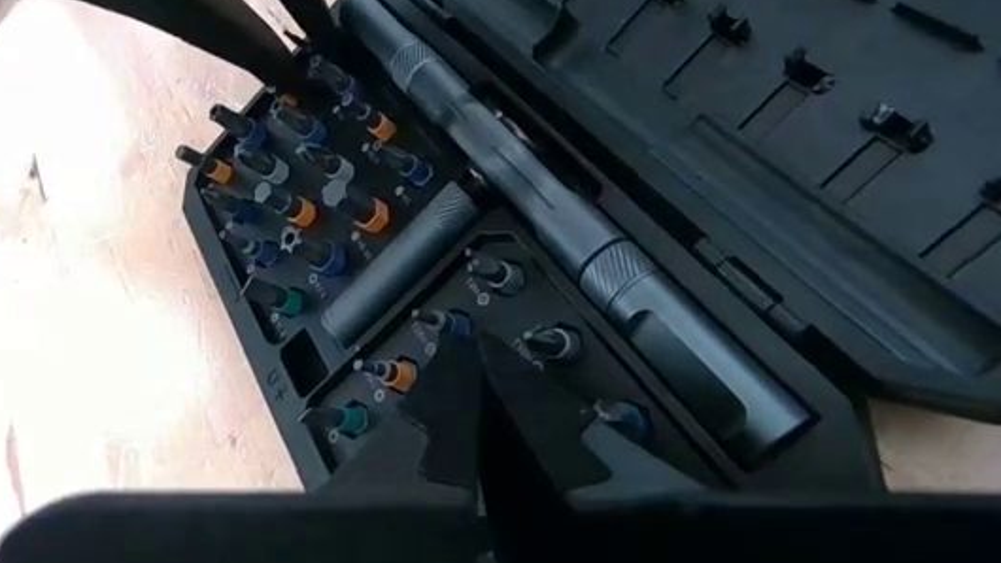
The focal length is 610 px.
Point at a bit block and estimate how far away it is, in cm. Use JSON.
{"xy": [371, 286], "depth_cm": 14.4}
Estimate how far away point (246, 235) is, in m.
0.174
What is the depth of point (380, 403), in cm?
13.9
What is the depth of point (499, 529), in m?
0.089
